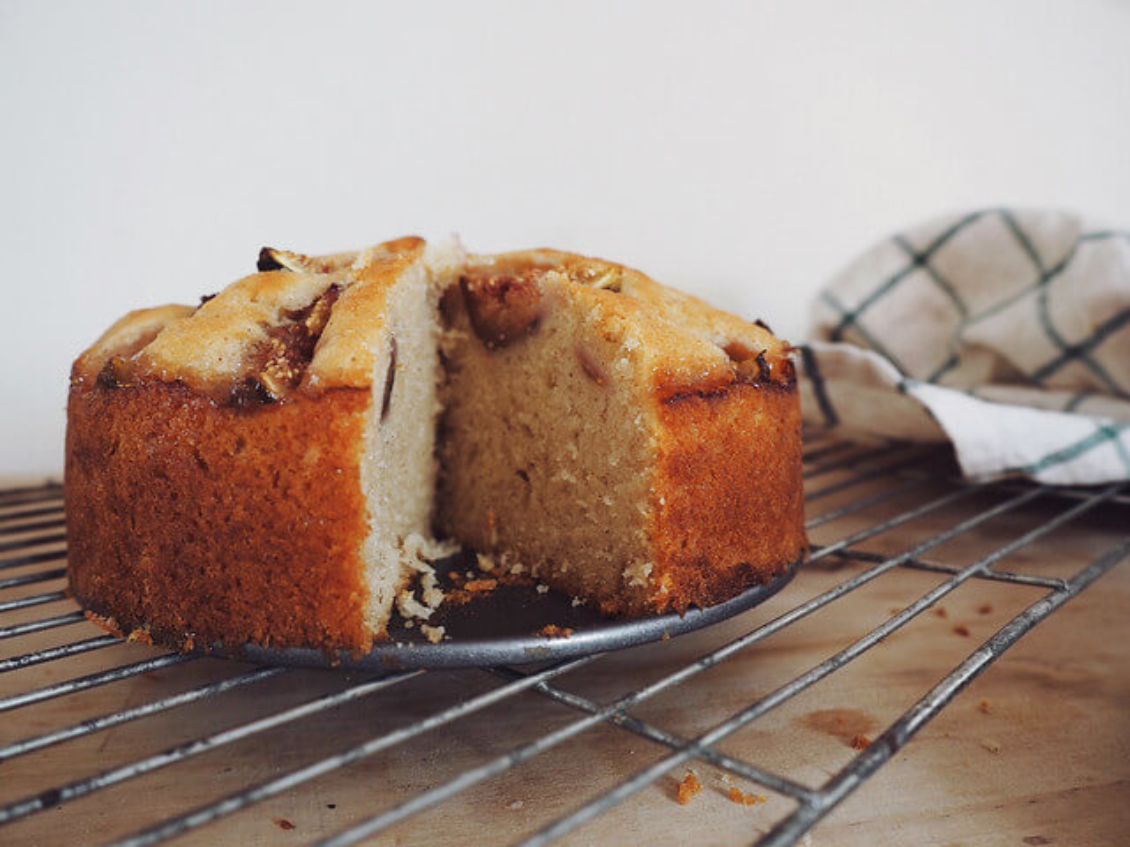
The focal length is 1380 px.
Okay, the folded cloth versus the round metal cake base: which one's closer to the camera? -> The round metal cake base
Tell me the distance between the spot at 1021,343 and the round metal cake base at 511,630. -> 0.321m
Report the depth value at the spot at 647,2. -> 0.630m
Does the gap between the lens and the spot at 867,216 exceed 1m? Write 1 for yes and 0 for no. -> 0
